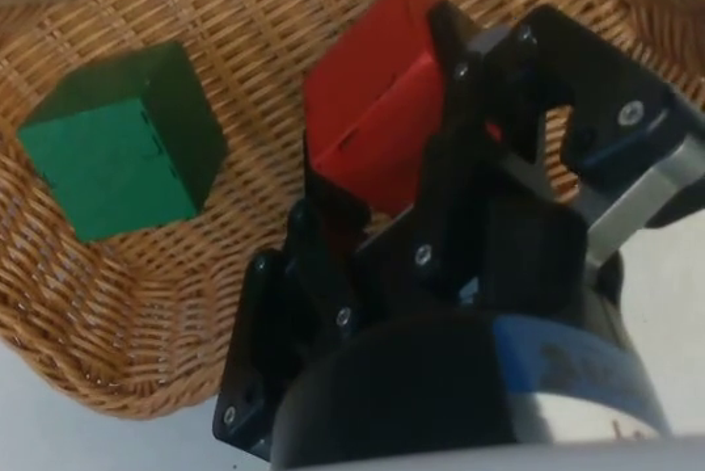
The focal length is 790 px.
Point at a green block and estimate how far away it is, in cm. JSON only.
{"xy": [126, 147], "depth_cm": 26.9}
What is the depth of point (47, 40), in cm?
31.2
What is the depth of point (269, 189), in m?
0.336
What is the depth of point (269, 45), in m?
0.300
